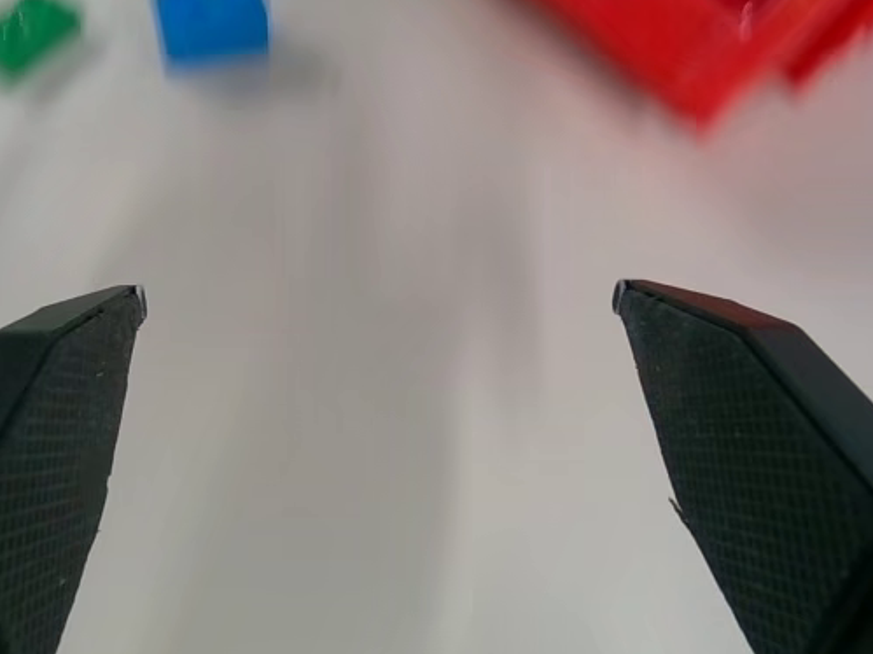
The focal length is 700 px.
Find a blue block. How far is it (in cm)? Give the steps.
Pixel: (212, 16)
Opposite edges: (156, 25), (268, 9)
Size in the image = √((268 - 156)² + (25 - 9)²) = 113 px
Real size ≈ 3.3 cm
Depth = focal length × real size / size in the image = 700 × 3.3 / 113 = 20.4 cm
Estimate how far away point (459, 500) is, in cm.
15.5
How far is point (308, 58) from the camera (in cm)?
22.6
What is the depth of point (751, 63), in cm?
17.6
